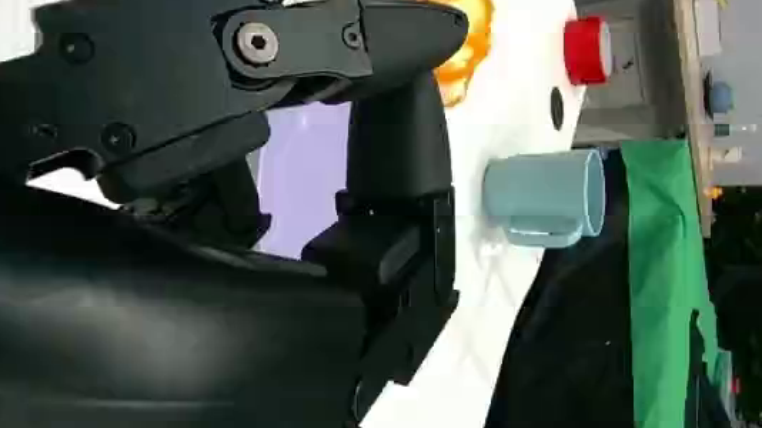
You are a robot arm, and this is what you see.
Operator: Could a parallel gripper set to 20 cm close around the mug?
A. Yes
B. No
Robot: A. Yes
Operator: Between the red button and the plate, which is at greater depth?
A. the red button
B. the plate
Robot: A. the red button
Operator: I want to know how far the mug is from the camera.
A. 71.4 cm
B. 48.1 cm
Robot: B. 48.1 cm
